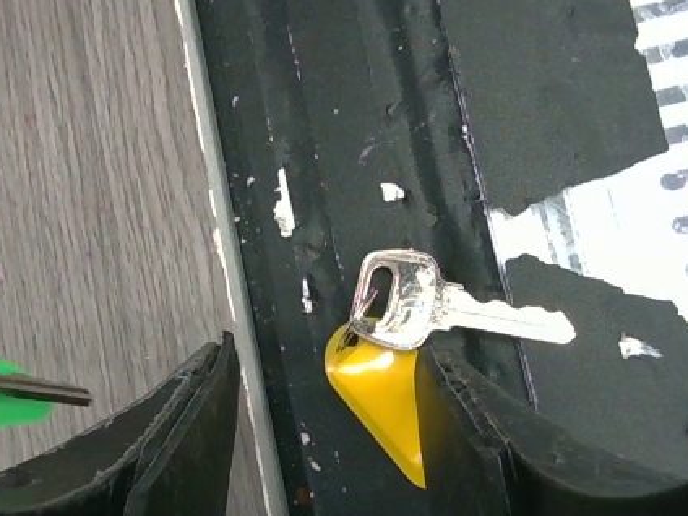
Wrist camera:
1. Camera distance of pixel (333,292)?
Around 163 millimeters.
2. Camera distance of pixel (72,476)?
Around 75 millimeters.
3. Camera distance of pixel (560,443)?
Around 87 millimeters.
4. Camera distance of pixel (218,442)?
Around 122 millimeters.
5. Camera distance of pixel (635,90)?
Around 156 millimeters.
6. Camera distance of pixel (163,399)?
Around 105 millimeters.
